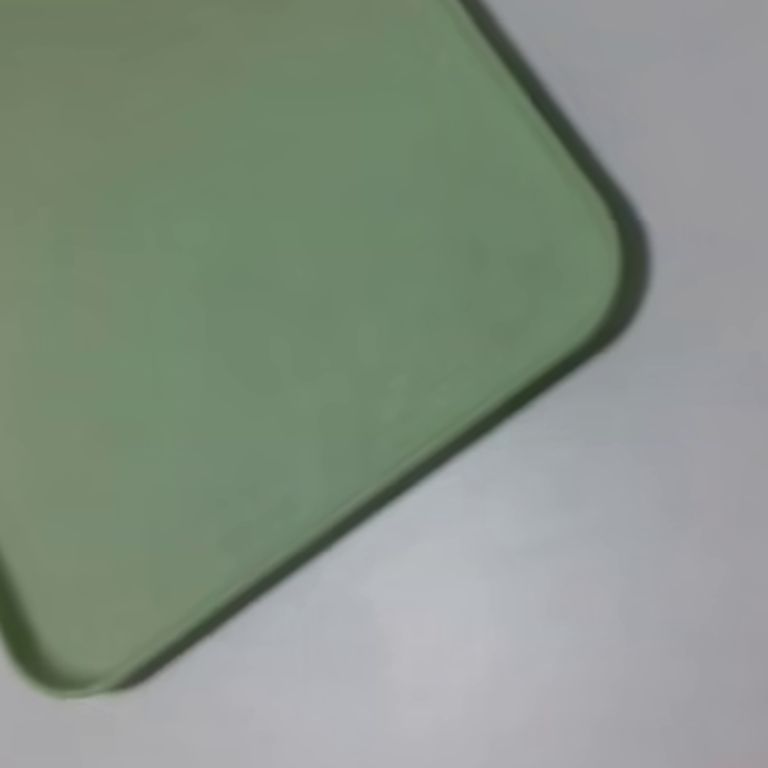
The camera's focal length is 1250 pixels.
* **left/right shift for the tray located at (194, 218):** Left by 3.2 inches
* **the tray axial distance ahead of gripper:** 13.6 inches
